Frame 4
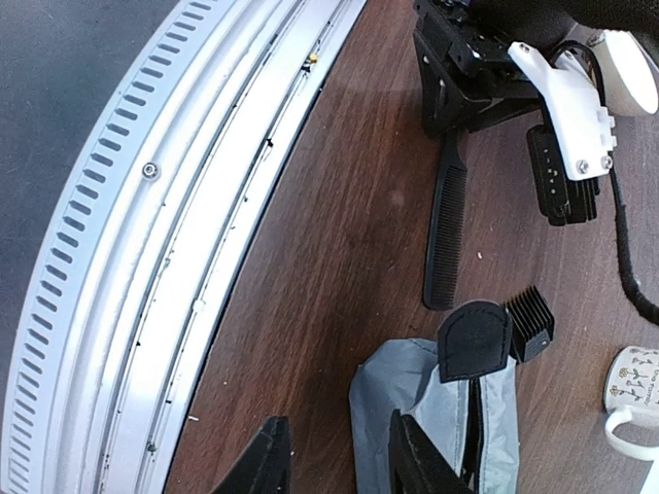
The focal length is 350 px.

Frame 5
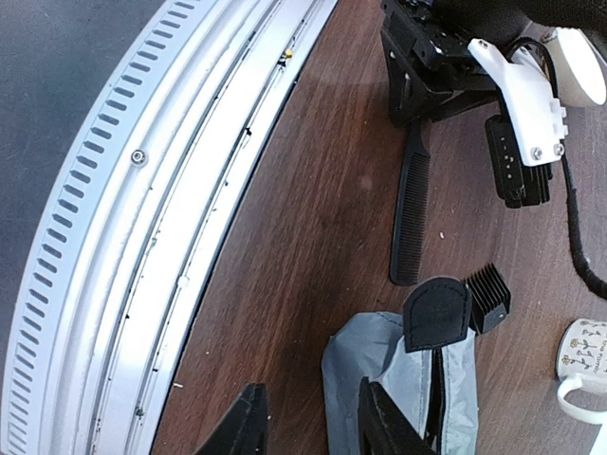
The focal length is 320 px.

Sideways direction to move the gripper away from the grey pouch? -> left
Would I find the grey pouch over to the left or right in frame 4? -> right
